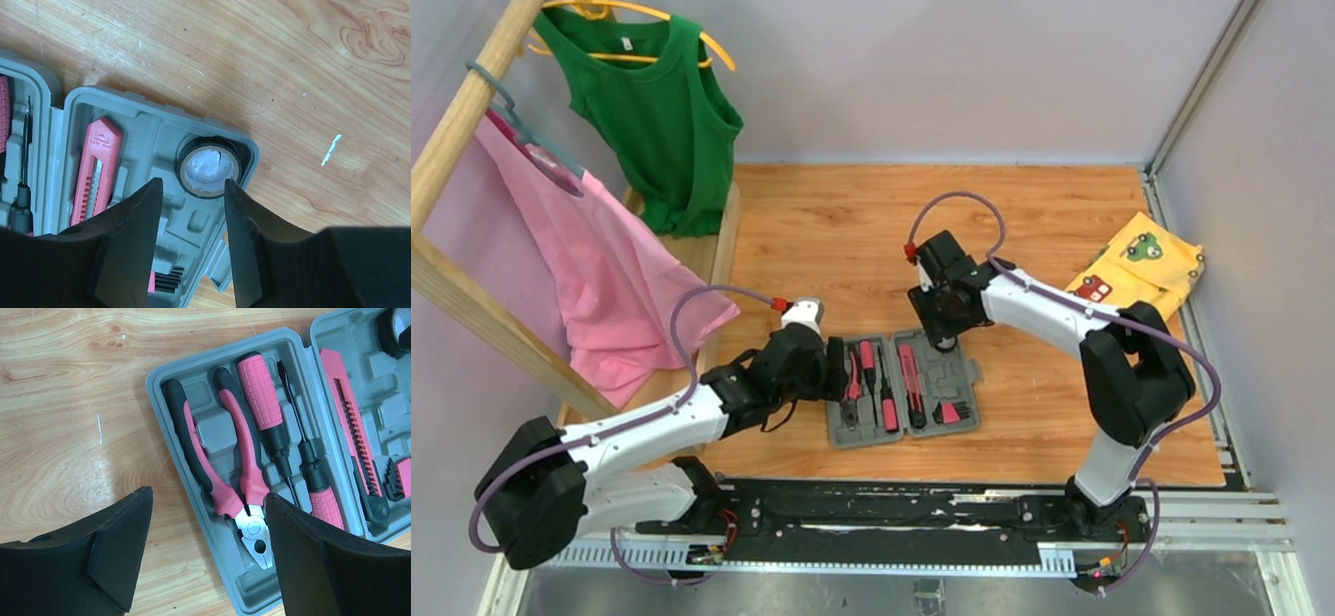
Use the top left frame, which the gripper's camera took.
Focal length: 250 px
**Question:** Is the gripper more to the left than the round black-white disc at (209, 168) is?
**Answer:** yes

**Question:** Approach-axis distance from fingertips to the round black-white disc at (209, 168), please. Give it in millimeters.
**Answer:** 22 mm

